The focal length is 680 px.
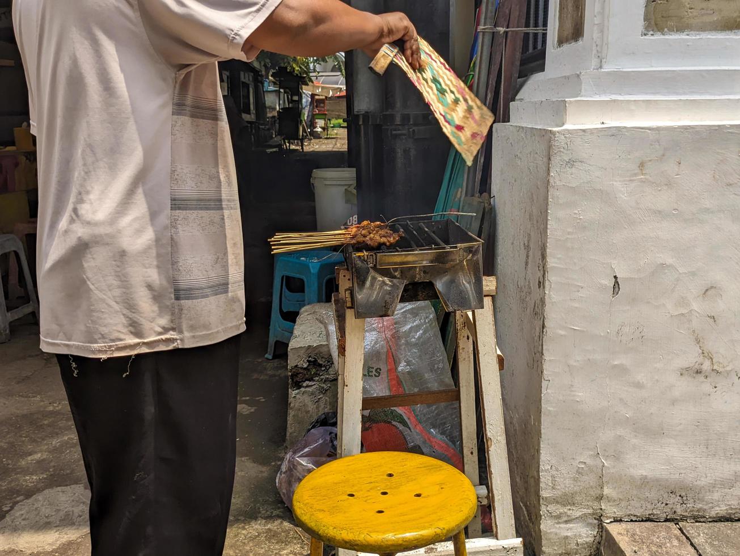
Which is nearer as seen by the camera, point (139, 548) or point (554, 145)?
point (139, 548)

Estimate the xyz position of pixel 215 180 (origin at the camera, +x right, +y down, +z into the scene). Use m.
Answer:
(-0.45, -0.29, 1.99)

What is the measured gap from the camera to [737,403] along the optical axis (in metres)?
2.70

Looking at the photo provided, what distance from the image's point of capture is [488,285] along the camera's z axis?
8.23 feet

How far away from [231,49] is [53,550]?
2673mm

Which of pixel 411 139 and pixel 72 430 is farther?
pixel 411 139

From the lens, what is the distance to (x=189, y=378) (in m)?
1.99

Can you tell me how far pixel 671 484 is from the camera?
2785 millimetres

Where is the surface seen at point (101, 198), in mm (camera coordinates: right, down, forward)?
(-711, -210, 1798)

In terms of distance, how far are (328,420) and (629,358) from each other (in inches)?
65.7

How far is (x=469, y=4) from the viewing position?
476cm

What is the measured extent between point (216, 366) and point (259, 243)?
8000 mm

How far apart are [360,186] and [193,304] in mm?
4894

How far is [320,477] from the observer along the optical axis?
2.28 m

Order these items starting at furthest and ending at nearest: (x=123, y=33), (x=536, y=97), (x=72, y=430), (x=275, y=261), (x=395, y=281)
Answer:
(x=275, y=261), (x=72, y=430), (x=536, y=97), (x=395, y=281), (x=123, y=33)

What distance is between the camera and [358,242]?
2.57 m

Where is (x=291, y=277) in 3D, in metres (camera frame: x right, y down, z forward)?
(-0.63, -0.01, 5.44)

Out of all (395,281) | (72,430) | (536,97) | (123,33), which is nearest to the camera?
(123,33)

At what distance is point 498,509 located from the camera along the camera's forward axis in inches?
101

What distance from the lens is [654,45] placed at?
253 centimetres

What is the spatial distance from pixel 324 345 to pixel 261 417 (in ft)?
3.09

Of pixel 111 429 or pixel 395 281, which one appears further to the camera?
pixel 395 281

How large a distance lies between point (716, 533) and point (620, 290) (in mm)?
1090
